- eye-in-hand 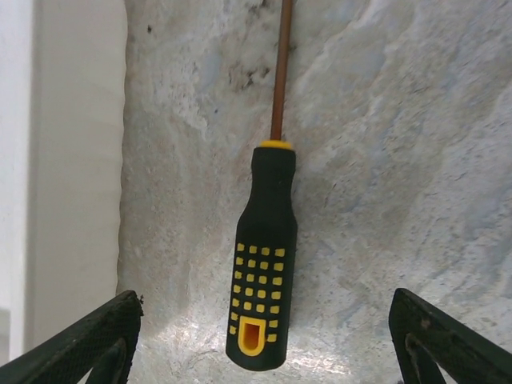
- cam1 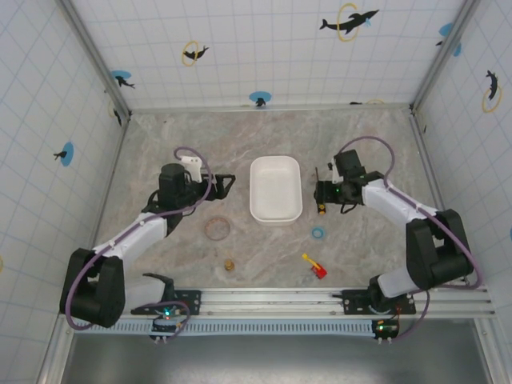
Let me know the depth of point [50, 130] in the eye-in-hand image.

103 millimeters

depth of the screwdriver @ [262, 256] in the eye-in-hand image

122 millimeters

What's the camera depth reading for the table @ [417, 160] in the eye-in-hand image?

130 millimeters

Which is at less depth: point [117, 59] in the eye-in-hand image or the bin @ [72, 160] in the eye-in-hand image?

The bin @ [72, 160] in the eye-in-hand image

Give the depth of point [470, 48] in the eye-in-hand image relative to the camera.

123 millimeters

